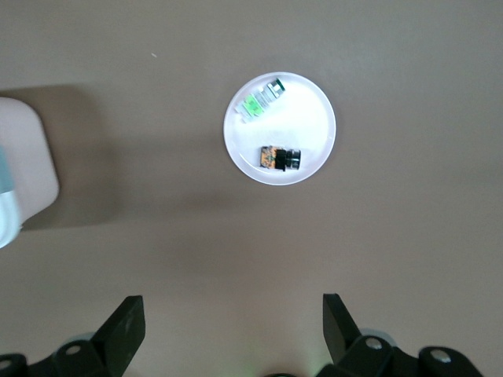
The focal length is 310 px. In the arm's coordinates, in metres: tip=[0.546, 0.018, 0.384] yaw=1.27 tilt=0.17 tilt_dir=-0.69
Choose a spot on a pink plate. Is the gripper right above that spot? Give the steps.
Pink plate: at (314, 141)
Going straight down, the gripper lands at: (259, 164)
Gap right in the image: about 0.094 m
Gap up in the image: about 0.040 m
Image right, in the arm's axes = (cos(yaw), sin(yaw)) = (cos(1.27), sin(1.27)) = (0.296, 0.955)
Image up, in the arm's axes = (-sin(yaw), cos(yaw)) = (-0.955, 0.296)
Move = gap right * image right + gap up * image up = 0.094 * (0.296, 0.955) + 0.040 * (-0.955, 0.296) = (-0.010, 0.102) m
Target = tip + move = (0.546, 0.018) + (-0.010, 0.102) = (0.536, 0.120) m
Length of the move = sqrt((-0.010)^2 + 0.102^2) = 0.102 m
Lined up (within 0.02 m)? 0.102 >= 0.02, so no
